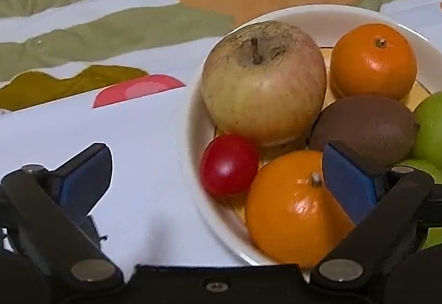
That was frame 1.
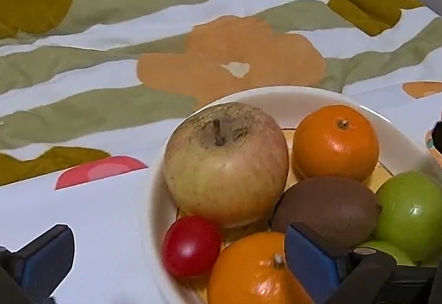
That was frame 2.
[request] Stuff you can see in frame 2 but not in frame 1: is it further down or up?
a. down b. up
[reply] b
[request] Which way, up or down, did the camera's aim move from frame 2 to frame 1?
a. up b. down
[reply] b
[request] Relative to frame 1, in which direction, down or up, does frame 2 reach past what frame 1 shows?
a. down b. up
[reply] b
